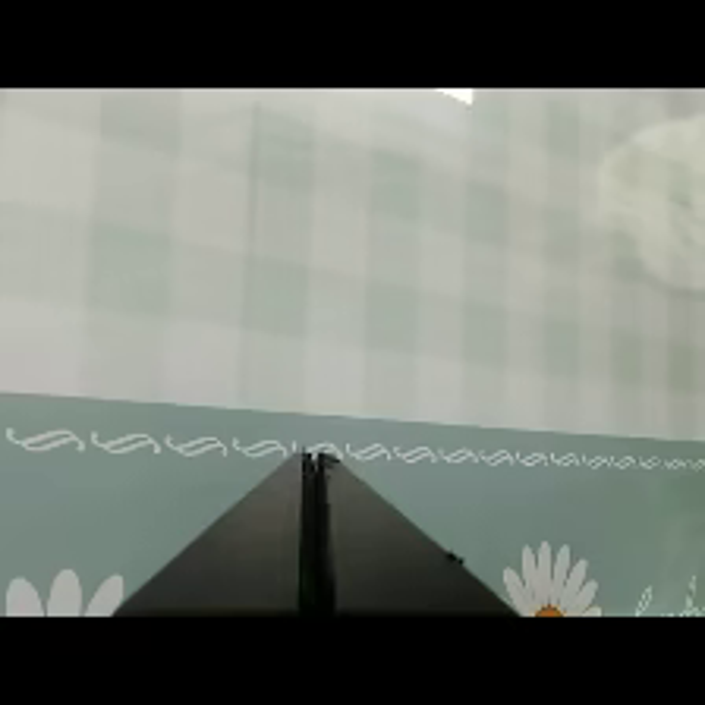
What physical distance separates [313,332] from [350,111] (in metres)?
0.128

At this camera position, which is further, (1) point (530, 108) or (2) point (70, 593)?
(1) point (530, 108)

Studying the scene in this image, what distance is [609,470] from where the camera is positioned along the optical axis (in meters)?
0.537

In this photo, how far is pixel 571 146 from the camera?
0.537 metres

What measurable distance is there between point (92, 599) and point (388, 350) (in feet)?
0.657

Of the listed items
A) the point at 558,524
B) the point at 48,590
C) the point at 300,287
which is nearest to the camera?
the point at 48,590

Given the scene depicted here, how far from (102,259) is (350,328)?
5.45 inches

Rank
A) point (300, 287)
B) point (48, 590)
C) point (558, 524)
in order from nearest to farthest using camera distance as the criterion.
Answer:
point (48, 590) → point (300, 287) → point (558, 524)

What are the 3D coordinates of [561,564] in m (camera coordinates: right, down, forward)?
(0.154, 0.132, 0.499)

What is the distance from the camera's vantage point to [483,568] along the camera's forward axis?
1.496 feet

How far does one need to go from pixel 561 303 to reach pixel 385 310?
159 millimetres

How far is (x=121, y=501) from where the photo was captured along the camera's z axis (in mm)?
328

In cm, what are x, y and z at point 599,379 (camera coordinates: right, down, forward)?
(19.3, 1.0, 53.8)

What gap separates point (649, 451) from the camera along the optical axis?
56.8 cm

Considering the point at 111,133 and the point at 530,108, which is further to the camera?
the point at 530,108

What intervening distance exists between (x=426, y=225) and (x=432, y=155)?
0.044 metres

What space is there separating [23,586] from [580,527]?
1.188 feet

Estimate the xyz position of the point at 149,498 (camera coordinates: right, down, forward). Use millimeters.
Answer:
(-79, 60, 335)

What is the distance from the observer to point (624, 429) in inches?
21.72

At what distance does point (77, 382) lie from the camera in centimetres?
32.0

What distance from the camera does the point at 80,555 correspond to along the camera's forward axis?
31.5 cm

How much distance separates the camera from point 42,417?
0.311 metres
